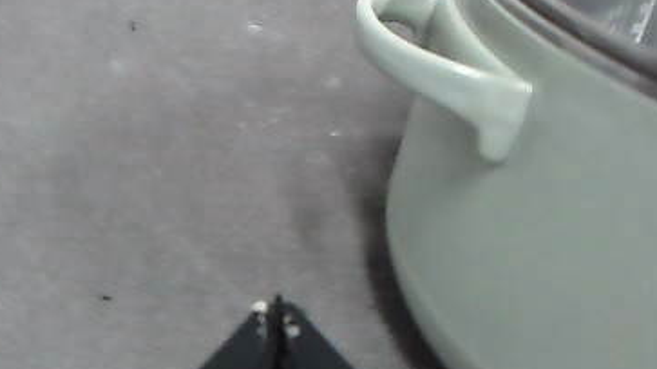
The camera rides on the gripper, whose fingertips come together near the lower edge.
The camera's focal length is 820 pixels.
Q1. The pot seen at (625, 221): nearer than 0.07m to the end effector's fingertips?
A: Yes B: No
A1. B: No

